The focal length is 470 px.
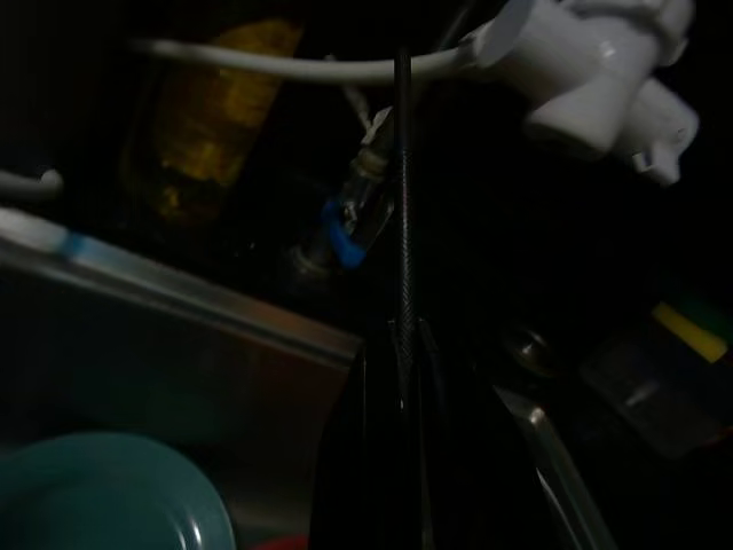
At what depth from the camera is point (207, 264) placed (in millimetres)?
348

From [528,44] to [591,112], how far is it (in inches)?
1.21

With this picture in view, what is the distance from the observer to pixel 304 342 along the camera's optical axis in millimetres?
358

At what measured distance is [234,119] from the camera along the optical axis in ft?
1.046

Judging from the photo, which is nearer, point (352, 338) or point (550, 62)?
point (550, 62)

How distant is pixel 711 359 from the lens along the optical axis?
0.442 meters

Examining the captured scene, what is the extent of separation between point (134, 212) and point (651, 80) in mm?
321

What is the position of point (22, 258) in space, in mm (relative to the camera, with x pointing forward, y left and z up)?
(290, 214, 4)

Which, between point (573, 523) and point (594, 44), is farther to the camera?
point (573, 523)

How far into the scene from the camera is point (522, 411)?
0.440m

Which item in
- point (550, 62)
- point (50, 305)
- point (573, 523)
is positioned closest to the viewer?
point (550, 62)

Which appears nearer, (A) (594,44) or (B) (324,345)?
(A) (594,44)

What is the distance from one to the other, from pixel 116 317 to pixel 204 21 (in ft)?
0.664

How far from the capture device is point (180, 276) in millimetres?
331

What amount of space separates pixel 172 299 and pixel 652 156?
0.958 feet

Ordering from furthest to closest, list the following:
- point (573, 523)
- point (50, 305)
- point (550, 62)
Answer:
point (573, 523)
point (50, 305)
point (550, 62)

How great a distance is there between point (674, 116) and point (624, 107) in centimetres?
2.2

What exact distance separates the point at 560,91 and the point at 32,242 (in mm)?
310

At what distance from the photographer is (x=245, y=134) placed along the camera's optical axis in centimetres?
32.7

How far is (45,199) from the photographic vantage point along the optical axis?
0.940 feet

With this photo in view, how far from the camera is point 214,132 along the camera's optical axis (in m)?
0.326

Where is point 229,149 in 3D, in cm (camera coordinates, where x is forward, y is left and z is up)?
(33.3, 9.8, 8.3)

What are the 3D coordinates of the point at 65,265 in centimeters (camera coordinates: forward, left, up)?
(30.1, 19.4, 0.0)
